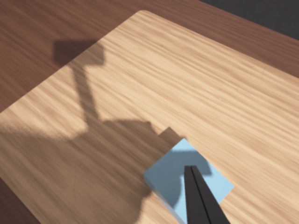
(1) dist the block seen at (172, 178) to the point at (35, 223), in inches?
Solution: 4.8 inches.
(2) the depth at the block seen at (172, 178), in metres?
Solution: 0.161 metres.
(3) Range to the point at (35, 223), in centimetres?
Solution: 16.9 centimetres.
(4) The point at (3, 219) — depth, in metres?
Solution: 0.171 metres.
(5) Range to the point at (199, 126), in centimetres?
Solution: 21.6 centimetres.
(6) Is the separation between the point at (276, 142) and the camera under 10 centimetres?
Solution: No.
